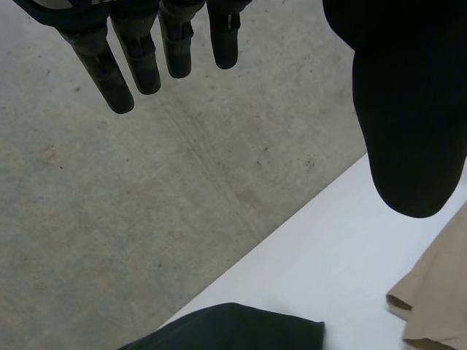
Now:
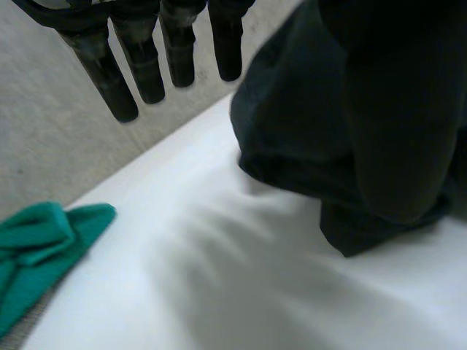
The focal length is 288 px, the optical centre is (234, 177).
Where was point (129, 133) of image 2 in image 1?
[246, 225]
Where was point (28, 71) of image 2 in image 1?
[169, 181]
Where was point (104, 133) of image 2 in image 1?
[226, 227]
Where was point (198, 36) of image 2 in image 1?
[305, 129]
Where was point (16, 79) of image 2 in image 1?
[161, 188]
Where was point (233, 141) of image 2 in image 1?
[364, 247]
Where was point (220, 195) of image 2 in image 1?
[370, 322]
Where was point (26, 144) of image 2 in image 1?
[165, 241]
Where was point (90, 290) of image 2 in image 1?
out of view
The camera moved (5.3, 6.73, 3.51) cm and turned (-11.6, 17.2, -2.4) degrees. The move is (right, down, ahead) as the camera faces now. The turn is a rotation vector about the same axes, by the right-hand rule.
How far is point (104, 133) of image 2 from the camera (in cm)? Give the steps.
In image 1: (226, 227)
Lens distortion: small
Corrected for the turn = (226, 227) rotated by (11.6, -17.2, 2.4) degrees = (136, 167)
Shift in y = 167 − 133 = 34 px
Pixels from centre = 167 − 177 = -10 px
Depth = (focal length × move down − pixels from centre × move ahead) ÷ shift = (288 × 6.73 − (-10) × 3.51) ÷ 34 = (1938.24 − (-35.1)) ÷ 34 = 1973.34 ÷ 34 = 58.0 cm
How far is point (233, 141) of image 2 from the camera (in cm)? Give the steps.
In image 1: (364, 247)
Lens distortion: small
Corrected for the turn = (364, 247) rotated by (11.6, -17.2, 2.4) degrees = (266, 187)
Shift in y = 187 − 141 = 46 px
Pixels from centre = 187 − 177 = 10 px
Depth = (focal length × move down − pixels from centre × move ahead) ÷ shift = (288 × 6.73 − 10 × 3.51) ÷ 46 = (1938.24 − 35.1) ÷ 46 = 1903.14 ÷ 46 = 41.4 cm
